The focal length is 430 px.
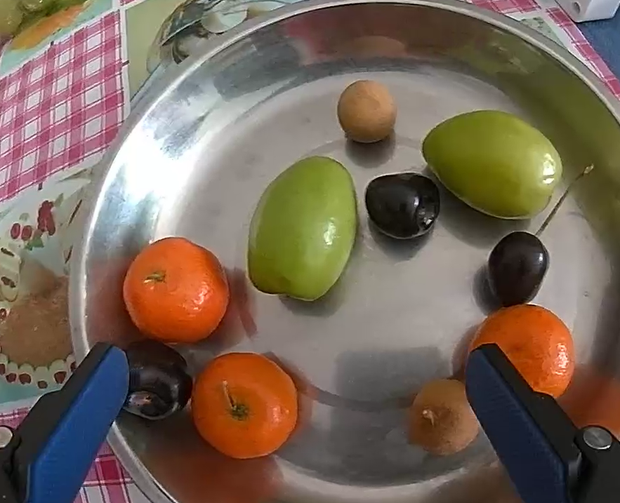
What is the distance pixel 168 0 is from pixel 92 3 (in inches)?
3.08

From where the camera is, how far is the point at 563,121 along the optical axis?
0.154 m

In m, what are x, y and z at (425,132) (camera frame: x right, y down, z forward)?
(0.051, -0.052, 0.179)

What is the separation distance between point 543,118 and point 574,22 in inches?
3.69

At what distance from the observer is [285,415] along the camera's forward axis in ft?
0.444

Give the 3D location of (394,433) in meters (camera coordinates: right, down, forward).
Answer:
(0.032, 0.067, 0.147)

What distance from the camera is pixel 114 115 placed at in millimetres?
220

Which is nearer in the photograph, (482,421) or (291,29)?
(482,421)

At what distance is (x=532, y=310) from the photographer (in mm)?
126

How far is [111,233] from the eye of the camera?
167 mm

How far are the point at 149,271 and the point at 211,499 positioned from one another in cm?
8.5

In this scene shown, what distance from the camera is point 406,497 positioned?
0.449 feet

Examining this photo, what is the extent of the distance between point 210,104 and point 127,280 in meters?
0.090

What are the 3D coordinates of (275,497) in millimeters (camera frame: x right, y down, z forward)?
(-12, 90, 139)

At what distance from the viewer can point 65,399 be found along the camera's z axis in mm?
79

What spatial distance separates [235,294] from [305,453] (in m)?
0.070

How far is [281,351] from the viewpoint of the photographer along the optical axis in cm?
16.4

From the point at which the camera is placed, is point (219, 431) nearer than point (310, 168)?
Yes

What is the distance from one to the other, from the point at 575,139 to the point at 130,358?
7.53 inches

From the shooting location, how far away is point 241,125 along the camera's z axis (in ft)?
0.639

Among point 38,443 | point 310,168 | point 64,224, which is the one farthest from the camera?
point 64,224

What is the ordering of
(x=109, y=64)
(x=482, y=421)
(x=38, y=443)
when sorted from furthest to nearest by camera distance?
(x=109, y=64) → (x=482, y=421) → (x=38, y=443)

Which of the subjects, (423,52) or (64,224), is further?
(64,224)
